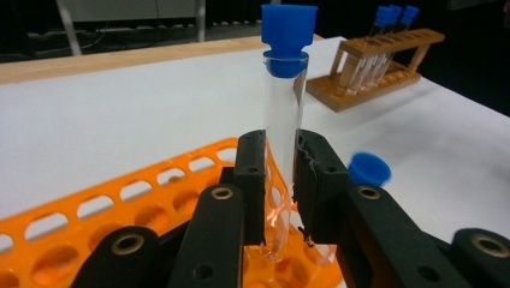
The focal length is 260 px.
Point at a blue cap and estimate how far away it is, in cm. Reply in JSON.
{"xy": [288, 19], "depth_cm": 6.3}
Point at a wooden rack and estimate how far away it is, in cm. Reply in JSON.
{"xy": [330, 89], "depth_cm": 37.0}
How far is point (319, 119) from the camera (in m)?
0.34
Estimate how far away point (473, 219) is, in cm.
24.7
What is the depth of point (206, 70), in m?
0.39
